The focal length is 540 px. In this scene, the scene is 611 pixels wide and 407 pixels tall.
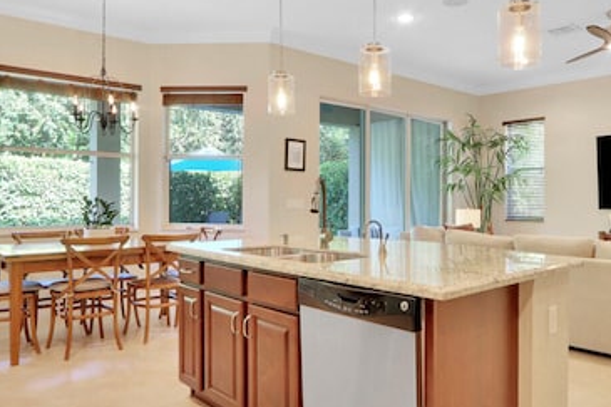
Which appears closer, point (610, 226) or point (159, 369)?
point (159, 369)

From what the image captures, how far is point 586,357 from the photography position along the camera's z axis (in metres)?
3.86

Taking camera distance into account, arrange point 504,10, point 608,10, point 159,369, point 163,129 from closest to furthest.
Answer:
point 504,10 → point 159,369 → point 608,10 → point 163,129

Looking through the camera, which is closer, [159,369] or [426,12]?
[159,369]

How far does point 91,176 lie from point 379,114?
3.50m

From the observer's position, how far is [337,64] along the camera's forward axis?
6.25m

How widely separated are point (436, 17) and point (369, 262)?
3521 millimetres

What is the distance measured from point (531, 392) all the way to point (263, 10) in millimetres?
4046

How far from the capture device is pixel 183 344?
10.9 ft

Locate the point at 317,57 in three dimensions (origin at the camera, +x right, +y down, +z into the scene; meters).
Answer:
(0.14, -1.67, 6.03)

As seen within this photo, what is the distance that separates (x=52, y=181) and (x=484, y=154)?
18.7 feet

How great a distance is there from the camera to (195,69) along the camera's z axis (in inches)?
226

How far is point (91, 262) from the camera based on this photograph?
423 cm

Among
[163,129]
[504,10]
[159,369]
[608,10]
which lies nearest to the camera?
[504,10]

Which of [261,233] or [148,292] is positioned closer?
[148,292]

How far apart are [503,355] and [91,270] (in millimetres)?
3247

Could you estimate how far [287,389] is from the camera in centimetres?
248

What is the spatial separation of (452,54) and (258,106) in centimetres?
255

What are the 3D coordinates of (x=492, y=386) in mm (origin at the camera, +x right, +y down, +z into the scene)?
(733, 705, 2106)

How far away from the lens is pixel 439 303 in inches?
72.9

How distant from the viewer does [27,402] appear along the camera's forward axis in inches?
130

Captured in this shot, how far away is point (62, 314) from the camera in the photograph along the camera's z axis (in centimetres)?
445

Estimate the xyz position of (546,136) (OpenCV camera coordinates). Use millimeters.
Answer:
(3388, -943, 7256)
